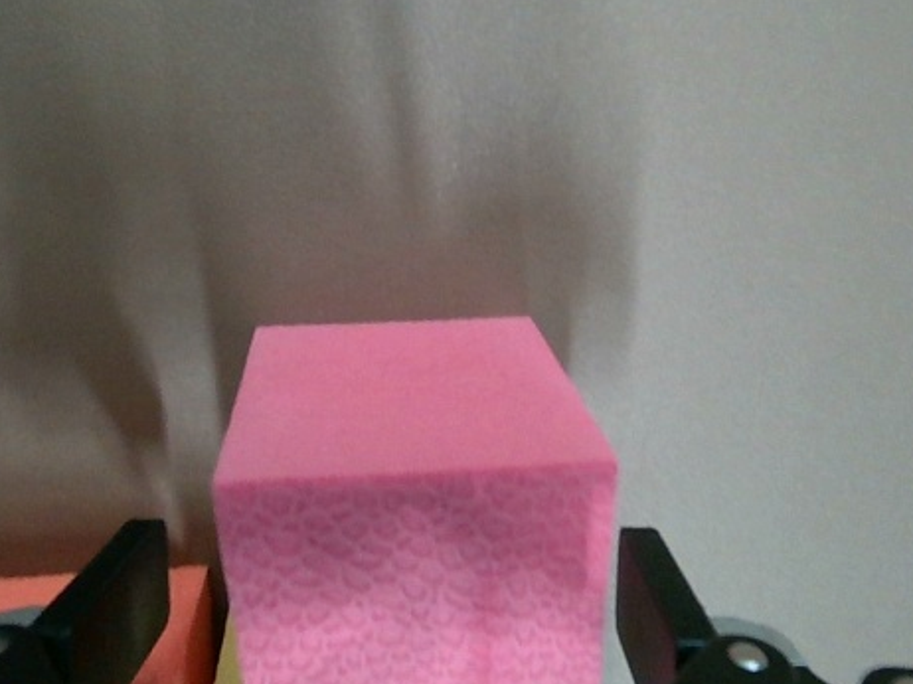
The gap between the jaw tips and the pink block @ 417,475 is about 0.067 m.
